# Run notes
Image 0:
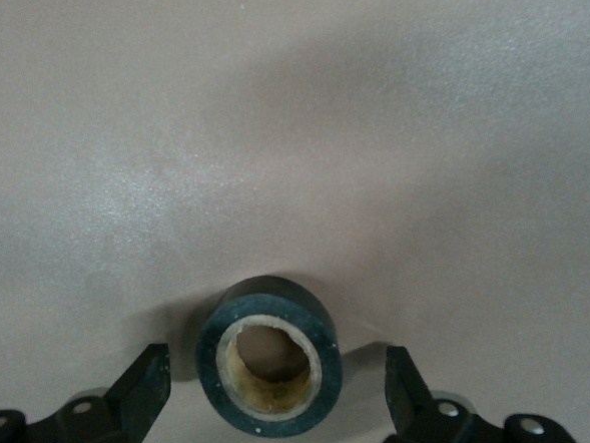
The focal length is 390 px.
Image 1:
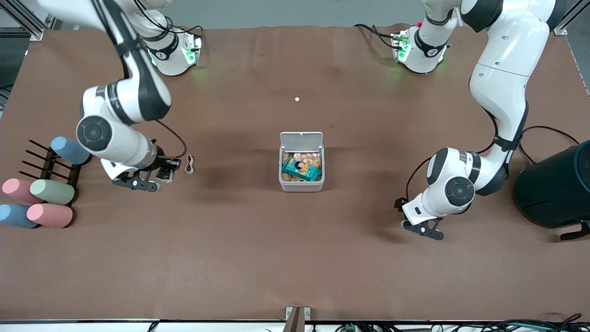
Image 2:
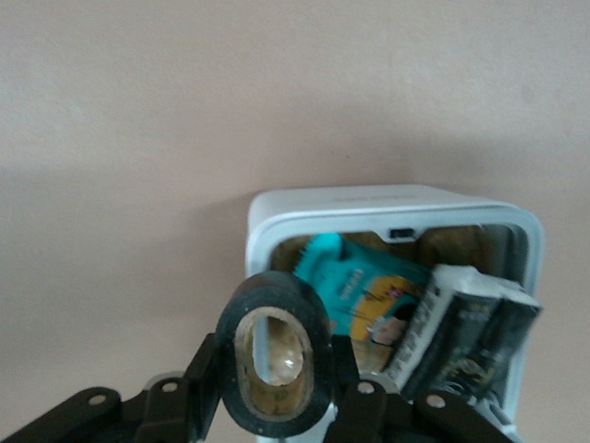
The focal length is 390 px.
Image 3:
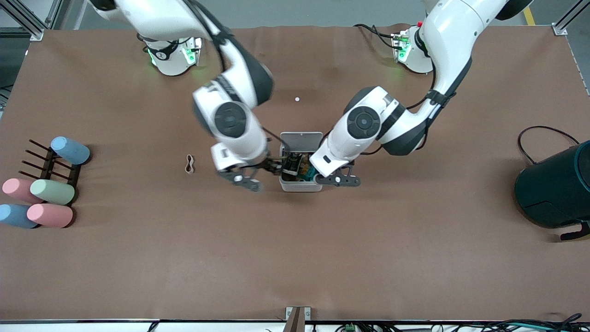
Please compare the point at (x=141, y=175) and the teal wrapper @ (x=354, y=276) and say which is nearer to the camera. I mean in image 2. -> the teal wrapper @ (x=354, y=276)
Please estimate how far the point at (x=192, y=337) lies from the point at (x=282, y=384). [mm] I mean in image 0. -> around 39 mm
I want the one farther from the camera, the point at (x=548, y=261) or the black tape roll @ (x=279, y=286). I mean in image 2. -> the point at (x=548, y=261)
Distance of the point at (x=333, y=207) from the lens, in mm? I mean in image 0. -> around 135 mm
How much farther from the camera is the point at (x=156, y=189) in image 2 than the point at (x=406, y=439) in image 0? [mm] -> 190 mm
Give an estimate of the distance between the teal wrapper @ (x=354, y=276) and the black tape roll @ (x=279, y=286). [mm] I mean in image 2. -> around 68 mm
